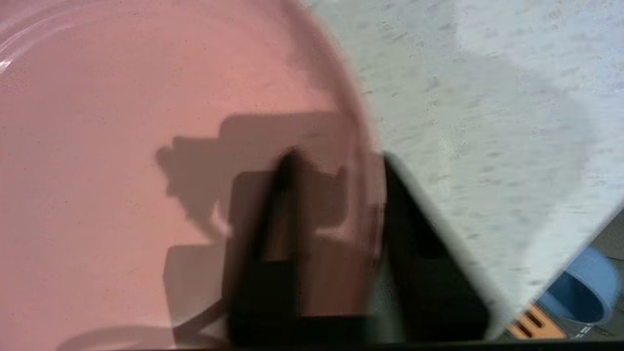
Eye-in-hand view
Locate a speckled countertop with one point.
column 487, row 122

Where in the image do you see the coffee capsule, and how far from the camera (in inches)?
I don't see any coffee capsule in this image.

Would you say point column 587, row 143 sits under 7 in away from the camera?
Yes.

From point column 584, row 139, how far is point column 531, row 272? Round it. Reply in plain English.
distance from point column 584, row 139 to point column 531, row 272 is roughly 2 in

